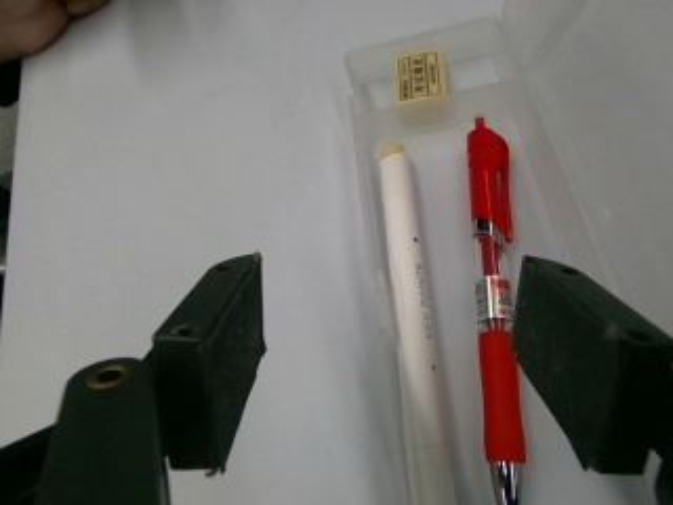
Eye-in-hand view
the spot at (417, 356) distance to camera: 14.7 centimetres
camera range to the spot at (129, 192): 23.5 centimetres
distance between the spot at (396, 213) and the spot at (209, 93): 14.4 centimetres
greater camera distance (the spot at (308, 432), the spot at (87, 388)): the spot at (308, 432)
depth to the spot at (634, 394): 6.3 centimetres
